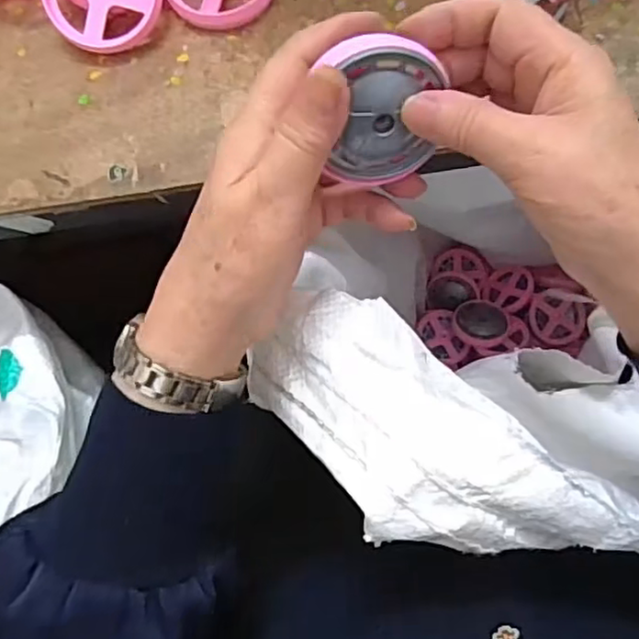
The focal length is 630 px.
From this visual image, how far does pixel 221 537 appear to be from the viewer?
30.7cm

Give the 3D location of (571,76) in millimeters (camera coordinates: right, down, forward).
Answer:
(92, -89, 218)

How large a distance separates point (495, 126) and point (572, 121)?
2.7cm

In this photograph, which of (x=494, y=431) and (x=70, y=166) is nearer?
(x=494, y=431)

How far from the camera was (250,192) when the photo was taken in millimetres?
233

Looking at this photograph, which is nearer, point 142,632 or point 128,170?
point 142,632

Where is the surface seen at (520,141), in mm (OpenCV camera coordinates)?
(73, -65, 220)

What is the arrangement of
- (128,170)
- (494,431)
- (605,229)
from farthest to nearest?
(128,170) > (494,431) > (605,229)

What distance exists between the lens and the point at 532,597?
0.308m

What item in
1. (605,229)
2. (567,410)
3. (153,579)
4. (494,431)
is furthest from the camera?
(567,410)

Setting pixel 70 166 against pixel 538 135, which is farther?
pixel 70 166

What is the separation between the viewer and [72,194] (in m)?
0.342

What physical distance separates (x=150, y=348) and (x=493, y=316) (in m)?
0.539

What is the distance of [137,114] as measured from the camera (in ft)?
1.151

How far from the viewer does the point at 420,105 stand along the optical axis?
9.44 inches

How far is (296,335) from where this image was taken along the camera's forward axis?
302mm

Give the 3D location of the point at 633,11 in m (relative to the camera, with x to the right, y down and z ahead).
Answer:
(0.184, -0.181, 0.343)

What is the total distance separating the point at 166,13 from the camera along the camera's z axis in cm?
36.6

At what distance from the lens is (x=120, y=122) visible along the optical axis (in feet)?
1.152

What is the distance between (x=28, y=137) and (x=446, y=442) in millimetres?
278

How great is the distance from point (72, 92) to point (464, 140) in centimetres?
23.9

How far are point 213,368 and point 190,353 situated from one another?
0.015 metres

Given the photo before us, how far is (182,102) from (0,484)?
25.5 centimetres
